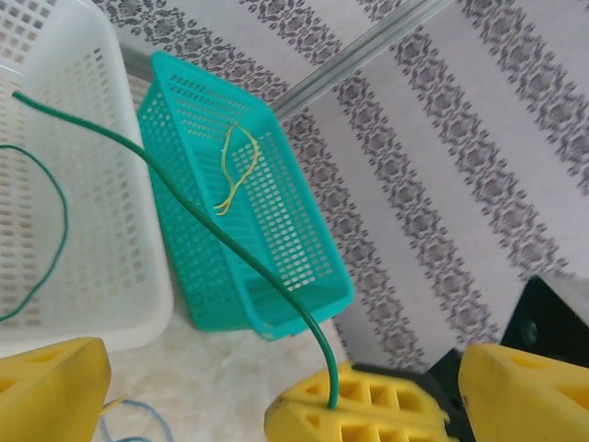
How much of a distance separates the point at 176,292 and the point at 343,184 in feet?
1.488

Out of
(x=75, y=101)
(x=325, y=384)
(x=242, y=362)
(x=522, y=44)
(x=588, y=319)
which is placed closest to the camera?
(x=588, y=319)

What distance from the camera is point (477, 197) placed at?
2.197 feet

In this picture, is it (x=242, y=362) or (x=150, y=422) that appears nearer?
(x=150, y=422)

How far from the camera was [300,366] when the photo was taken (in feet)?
1.846

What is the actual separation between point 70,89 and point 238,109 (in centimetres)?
26.7

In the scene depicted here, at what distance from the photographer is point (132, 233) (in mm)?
303

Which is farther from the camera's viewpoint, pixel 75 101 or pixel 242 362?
pixel 242 362

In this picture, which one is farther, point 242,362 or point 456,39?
point 456,39

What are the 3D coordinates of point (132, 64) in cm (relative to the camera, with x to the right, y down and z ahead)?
(-24.7, -23.8, 57.8)

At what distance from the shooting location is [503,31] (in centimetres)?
65.7

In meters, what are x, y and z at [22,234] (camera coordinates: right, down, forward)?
(-0.229, 0.011, 0.316)

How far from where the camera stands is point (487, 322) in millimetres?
655

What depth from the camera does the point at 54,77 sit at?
0.380 meters

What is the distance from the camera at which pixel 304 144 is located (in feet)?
2.760

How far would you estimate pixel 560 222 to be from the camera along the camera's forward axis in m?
0.609

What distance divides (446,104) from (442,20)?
0.512 ft

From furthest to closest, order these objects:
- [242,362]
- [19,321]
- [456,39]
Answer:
[456,39]
[242,362]
[19,321]

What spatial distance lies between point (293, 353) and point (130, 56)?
0.503 meters

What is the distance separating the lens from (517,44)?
0.646 meters

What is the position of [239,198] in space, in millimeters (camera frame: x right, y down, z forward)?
(-90, -36, 629)

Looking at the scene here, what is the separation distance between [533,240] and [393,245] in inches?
8.86

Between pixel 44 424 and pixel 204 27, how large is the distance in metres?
0.622
